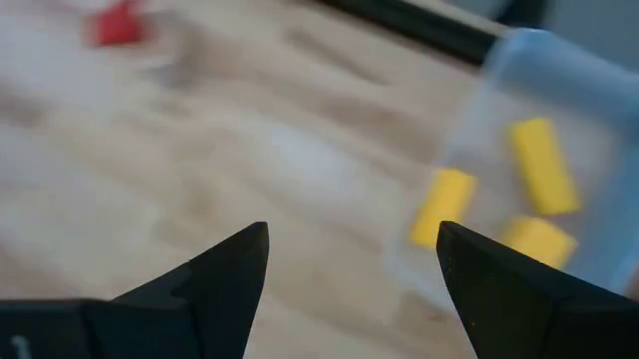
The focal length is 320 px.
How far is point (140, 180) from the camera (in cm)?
28.5
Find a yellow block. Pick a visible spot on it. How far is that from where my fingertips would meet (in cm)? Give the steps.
Where the fingertips would meet: pixel (354, 238), depth ≈ 10.9 cm
Yellow block: pixel (535, 144), depth ≈ 25.0 cm
Forward = object depth - fingertip depth = 25.0 - 10.9 = 14.1 cm
Right of the fingertips ≈ 15.6 cm
Down from the fingertips ≈ -4.9 cm
Distance = √(forward² + right² + down²) = √(14.1² + 15.6² + (-4.9)²) = 21.6 cm
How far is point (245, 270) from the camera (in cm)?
8.3
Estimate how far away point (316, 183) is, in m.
0.27
